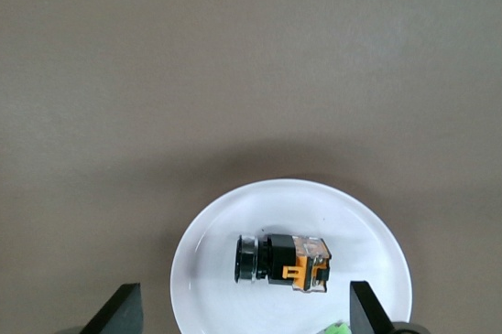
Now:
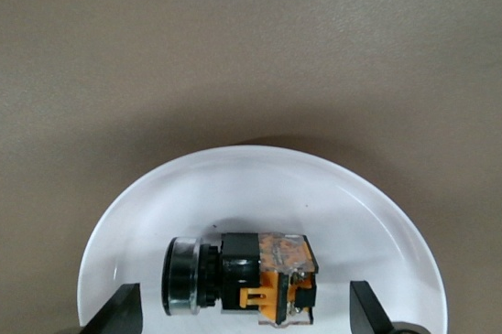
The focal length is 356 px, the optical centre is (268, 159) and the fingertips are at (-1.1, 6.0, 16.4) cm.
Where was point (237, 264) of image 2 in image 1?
[282, 252]
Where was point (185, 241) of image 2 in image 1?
[248, 237]
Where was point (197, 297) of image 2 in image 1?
[256, 271]
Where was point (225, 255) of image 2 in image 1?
[274, 246]
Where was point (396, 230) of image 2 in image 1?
[380, 236]
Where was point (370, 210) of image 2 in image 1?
[364, 223]
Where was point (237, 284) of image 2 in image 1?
[282, 263]
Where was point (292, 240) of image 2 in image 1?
[314, 240]
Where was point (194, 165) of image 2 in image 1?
[253, 190]
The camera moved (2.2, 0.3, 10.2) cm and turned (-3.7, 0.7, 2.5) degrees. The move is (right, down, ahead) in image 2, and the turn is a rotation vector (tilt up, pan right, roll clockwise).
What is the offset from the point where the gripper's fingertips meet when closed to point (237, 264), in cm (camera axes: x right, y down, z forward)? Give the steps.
Same point in image 1: (282, 252)
Lens distortion: small
Corrected for the turn = (282, 252) rotated by (3.7, -0.7, -2.5) degrees = (281, 227)
Parallax in x = 281 - 237 = 44 px
Pixels from centre = 281 - 268 = 13 px
Depth = (focal length * move right - pixels from centre * move ahead) / parallax = (356 * 2.2 - 13 * 10.2) / 44 = (783.2 - 132.6) / 44 = 650.6 / 44 = 14.8 cm
Right of the camera = (x - centre x) * depth / focal length = (237 - 268) * 14.8 / 356 = -1.3 cm
Down from the camera = (y - centre y) * depth / focal length = (264 - 159) * 14.8 / 356 = 4.4 cm
From the fingertips = (right, down, depth) - fingertips = (-1.3, 4.4, 14.8) - (-1.1, 6.0, 16.4) = (-0.2, -1.6, -1.6) cm
Between the fingers? maybe
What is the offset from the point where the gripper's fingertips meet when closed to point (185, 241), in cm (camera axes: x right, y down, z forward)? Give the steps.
Same point in image 1: (248, 237)
Lens distortion: small
Corrected for the turn = (248, 237) rotated by (3.7, -0.7, -2.5) degrees = (247, 214)
Parallax in x = 247 - 185 = 62 px
Pixels from centre = 247 - 268 = -21 px
Depth = (focal length * move right - pixels from centre * move ahead) / parallax = (356 * 2.2 - (-21) * 10.2) / 62 = (783.2 - (-214.2)) / 62 = 997.4 / 62 = 16.1 cm
Right of the camera = (x - centre x) * depth / focal length = (185 - 268) * 16.1 / 356 = -3.8 cm
Down from the camera = (y - centre y) * depth / focal length = (241 - 159) * 16.1 / 356 = 3.7 cm
From the fingertips = (right, down, depth) - fingertips = (-3.8, 3.7, 16.1) - (-1.1, 6.0, 16.4) = (-2.7, -2.3, -0.3) cm
Between the fingers? no
